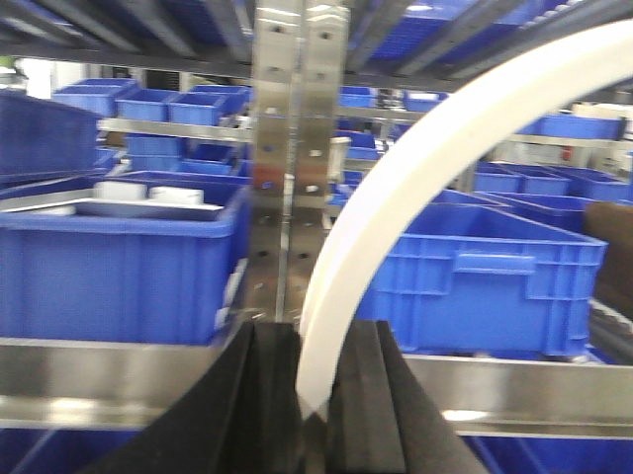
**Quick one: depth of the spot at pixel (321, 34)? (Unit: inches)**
Depth: 24.3in.

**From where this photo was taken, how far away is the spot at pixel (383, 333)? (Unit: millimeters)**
It's about 108mm away.

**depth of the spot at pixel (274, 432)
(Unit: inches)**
Approximately 3.4in.

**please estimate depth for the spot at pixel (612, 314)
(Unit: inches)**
It's about 34.7in away.

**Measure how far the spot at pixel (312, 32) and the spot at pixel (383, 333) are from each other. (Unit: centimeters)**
The distance is about 57.3cm.

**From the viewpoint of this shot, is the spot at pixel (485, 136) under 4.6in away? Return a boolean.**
true

